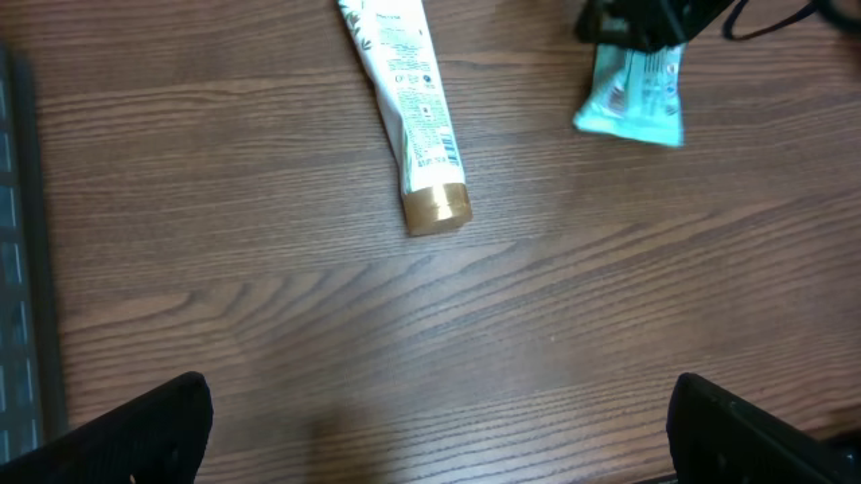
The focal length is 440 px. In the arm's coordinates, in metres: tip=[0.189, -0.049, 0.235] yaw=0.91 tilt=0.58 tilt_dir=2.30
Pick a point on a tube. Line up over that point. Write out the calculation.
Tube: at (386, 22)
Spot straight below the gripper: (392, 323)
Error right in the image ≈ -0.010 m
Error up in the image ≈ 0.228 m
Image right, in the arm's axes = (cos(yaw), sin(yaw)) = (cos(0.91), sin(0.91)) = (0.614, 0.790)
Image up, in the arm's axes = (-sin(yaw), cos(yaw)) = (-0.790, 0.614)
Move = error right × image right + error up × image up = -0.010 × (0.614, 0.790) + 0.228 × (-0.790, 0.614) = (-0.186, 0.132) m
New position = tip + move = (0.189, -0.049) + (-0.186, 0.132) = (0.003, 0.083) m
Length of the move = √((-0.186)² + 0.132²) = 0.228 m
Already lined up (within 0.02 m)? 0.228 ≥ 0.02, so no
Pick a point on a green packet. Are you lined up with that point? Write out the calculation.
Green packet: at (632, 108)
Spot straight below the gripper: (392, 323)
Error right in the image ≈ 0.192 m
Error up in the image ≈ 0.176 m
Image right, in the arm's axes = (cos(yaw), sin(yaw)) = (cos(0.91), sin(0.91)) = (0.614, 0.790)
Image up, in the arm's axes = (-sin(yaw), cos(yaw)) = (-0.790, 0.614)
Move = error right × image right + error up × image up = 0.192 × (0.614, 0.790) + 0.176 × (-0.790, 0.614) = (-0.021, 0.260) m
New position = tip + move = (0.189, -0.049) + (-0.021, 0.260) = (0.168, 0.211) m
Length of the move = √((-0.021)² + 0.260²) = 0.261 m
Lined up (within 0.02 m)? 0.261 ≥ 0.02, so no
